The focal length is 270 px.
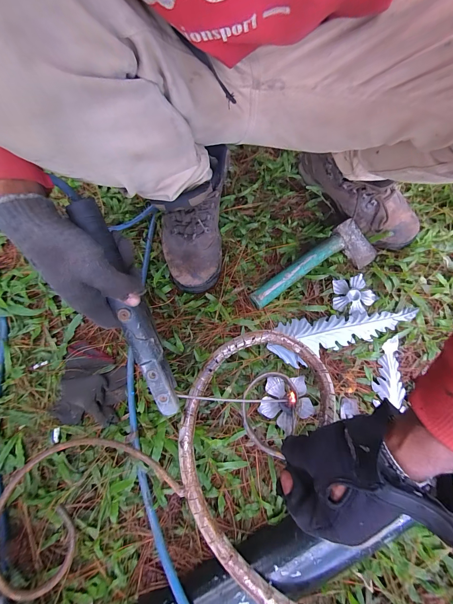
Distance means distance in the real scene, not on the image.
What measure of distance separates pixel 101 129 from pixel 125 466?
434mm

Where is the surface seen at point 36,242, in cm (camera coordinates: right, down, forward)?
(-18.7, -5.9, 27.1)

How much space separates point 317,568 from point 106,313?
397 mm

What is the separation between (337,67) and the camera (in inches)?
10.94

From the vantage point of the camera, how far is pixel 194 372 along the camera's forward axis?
0.458 meters

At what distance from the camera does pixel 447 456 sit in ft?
0.602

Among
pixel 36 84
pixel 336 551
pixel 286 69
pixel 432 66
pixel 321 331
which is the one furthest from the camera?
pixel 321 331

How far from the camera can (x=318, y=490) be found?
0.777ft

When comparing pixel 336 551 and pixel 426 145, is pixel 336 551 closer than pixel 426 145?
No

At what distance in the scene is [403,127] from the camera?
26.6cm

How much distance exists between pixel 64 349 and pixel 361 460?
18.00 inches

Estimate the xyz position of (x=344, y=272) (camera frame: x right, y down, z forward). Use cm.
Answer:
(22.6, -5.6, 52.2)

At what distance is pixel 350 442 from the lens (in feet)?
0.747

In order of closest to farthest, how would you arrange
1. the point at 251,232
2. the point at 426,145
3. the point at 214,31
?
1. the point at 214,31
2. the point at 426,145
3. the point at 251,232

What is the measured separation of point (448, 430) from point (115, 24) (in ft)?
1.121

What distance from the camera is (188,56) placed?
0.258 metres

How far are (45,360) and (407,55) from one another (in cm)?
61.1

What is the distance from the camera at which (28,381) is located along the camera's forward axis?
45.1 centimetres

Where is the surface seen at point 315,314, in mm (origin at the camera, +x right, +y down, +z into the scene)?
(158, 22, 489)

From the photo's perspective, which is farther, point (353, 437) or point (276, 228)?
point (276, 228)

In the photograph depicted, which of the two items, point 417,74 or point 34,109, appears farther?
point 417,74

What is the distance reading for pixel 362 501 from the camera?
21.5cm

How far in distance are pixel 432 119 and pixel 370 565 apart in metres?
0.527
